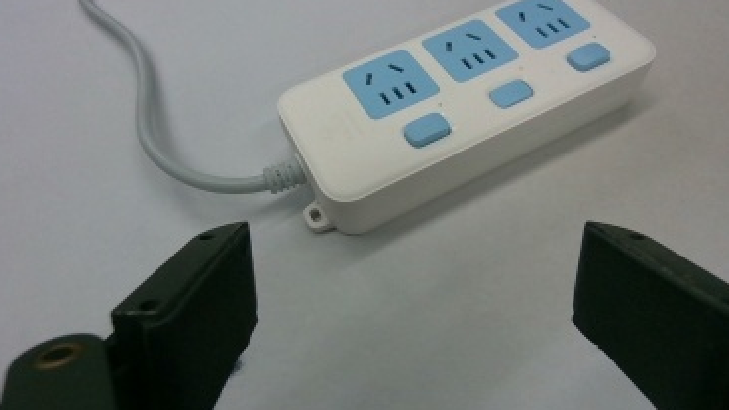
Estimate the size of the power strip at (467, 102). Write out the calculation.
Actual size ≈ 16.7 cm
Opposite edges: (303, 170), (637, 33)
Size in pixels = √((637 − 303)² + (170 − 33)²) = 361 px
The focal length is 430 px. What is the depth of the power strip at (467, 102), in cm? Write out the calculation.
Depth = focal length × actual size ÷ size in pixels = 430 × 16.7 ÷ 361 = 19.9 cm
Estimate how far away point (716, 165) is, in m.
0.20
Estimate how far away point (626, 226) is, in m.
0.18
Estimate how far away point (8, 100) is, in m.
0.25
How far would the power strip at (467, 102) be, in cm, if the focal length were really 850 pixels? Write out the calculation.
Depth = focal length × actual size ÷ size in pixels = 850 × 16.7 ÷ 361 = 39.3 cm
